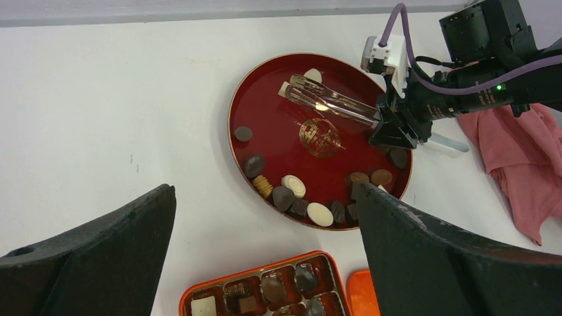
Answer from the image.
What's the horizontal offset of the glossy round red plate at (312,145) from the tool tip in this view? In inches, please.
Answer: Right 2.8 inches.
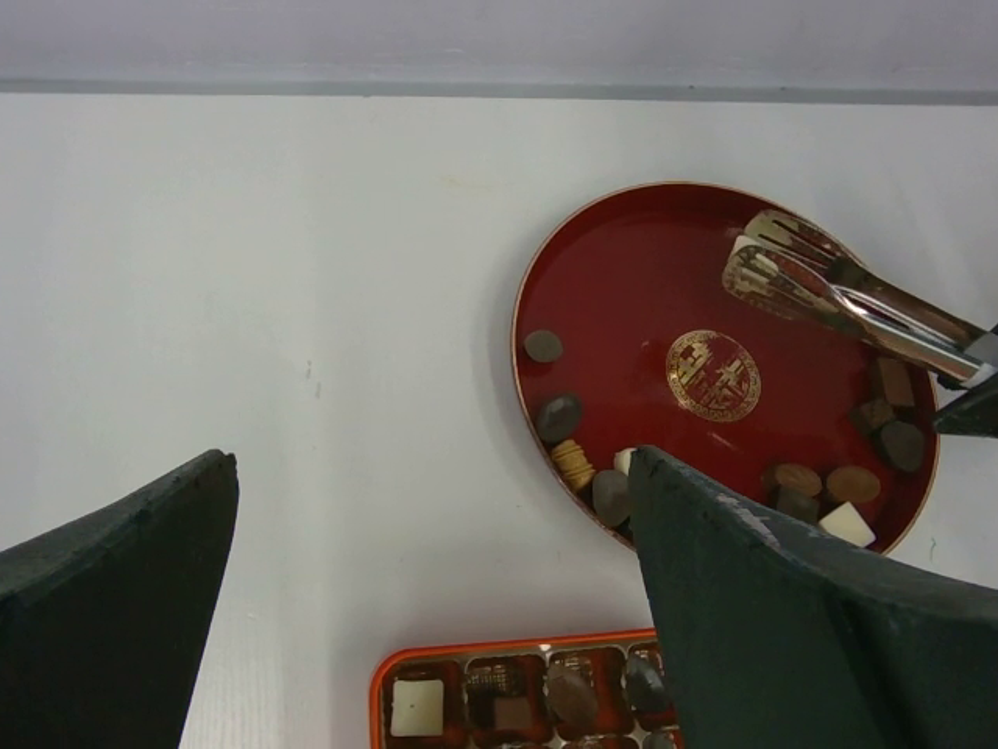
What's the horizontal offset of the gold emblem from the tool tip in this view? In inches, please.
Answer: Right 7.7 inches.
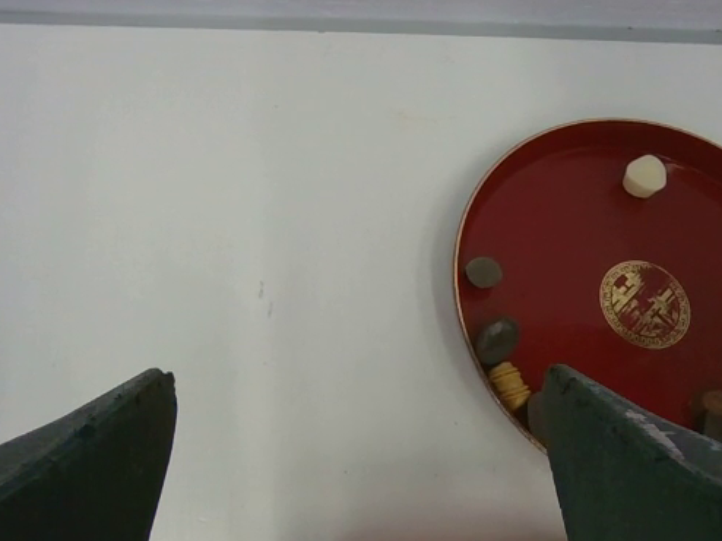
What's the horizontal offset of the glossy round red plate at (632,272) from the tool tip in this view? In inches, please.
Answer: Right 8.1 inches.
